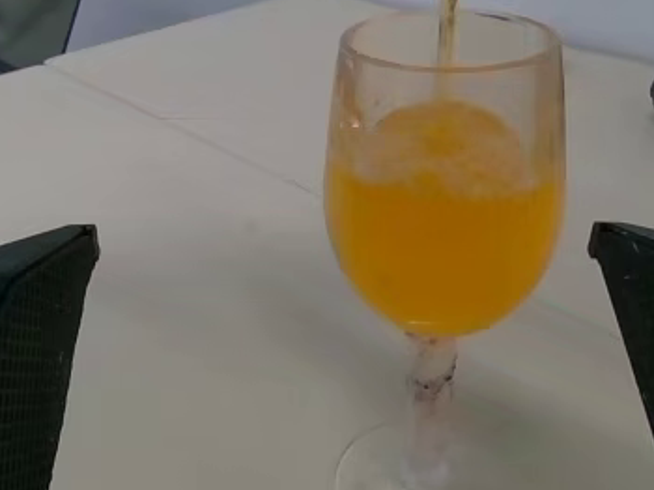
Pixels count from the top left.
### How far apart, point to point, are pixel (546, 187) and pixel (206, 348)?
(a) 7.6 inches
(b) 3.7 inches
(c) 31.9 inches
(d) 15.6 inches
(a) 7.6 inches

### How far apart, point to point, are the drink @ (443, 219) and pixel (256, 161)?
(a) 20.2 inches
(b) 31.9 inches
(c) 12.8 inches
(c) 12.8 inches

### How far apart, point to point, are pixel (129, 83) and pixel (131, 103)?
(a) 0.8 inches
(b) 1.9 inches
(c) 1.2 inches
(b) 1.9 inches

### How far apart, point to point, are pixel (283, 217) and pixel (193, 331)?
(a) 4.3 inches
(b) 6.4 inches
(a) 4.3 inches

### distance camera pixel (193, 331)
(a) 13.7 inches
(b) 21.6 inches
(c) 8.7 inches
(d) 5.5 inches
(a) 13.7 inches

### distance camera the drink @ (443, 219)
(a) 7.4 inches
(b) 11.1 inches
(a) 7.4 inches

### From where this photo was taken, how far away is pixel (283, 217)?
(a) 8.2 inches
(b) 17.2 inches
(b) 17.2 inches

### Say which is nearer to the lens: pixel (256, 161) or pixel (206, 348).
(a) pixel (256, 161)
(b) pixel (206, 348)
(b) pixel (206, 348)

